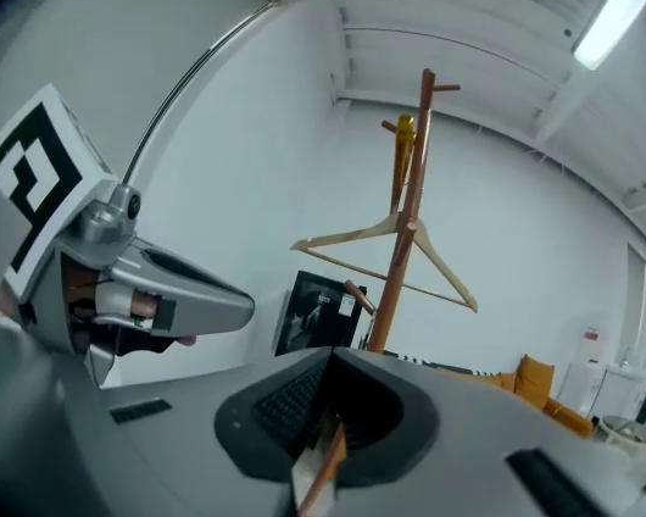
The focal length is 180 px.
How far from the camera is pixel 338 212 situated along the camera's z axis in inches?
55.96

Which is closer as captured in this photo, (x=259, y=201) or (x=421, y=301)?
(x=259, y=201)

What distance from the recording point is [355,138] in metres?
1.492

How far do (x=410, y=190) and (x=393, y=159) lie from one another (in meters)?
1.323

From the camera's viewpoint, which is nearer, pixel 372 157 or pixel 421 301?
pixel 421 301

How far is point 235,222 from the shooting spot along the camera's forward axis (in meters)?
0.899

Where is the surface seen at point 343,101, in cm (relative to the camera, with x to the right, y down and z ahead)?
(18.5, -159.8, 153.9)

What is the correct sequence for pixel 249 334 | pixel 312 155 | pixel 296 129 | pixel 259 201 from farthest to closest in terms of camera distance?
pixel 312 155 > pixel 249 334 > pixel 296 129 > pixel 259 201

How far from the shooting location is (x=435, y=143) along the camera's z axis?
1.307m

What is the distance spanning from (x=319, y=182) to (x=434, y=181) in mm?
948

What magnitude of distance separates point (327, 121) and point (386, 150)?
663mm

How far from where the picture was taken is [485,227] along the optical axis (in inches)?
44.59

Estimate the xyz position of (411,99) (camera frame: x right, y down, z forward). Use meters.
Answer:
(0.780, -1.451, 1.253)

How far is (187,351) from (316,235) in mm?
1125

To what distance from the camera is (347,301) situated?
3.047 ft

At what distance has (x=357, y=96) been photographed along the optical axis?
144.9cm

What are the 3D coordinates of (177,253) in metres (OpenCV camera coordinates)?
(-0.570, -0.022, 0.622)

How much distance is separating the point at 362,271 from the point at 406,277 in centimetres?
99.7

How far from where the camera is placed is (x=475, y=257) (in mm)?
1129

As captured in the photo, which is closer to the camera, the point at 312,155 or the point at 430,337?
the point at 430,337

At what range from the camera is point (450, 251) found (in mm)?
1183

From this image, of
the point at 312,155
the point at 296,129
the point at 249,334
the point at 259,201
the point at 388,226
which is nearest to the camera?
the point at 388,226

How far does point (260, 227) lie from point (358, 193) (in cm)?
80.8
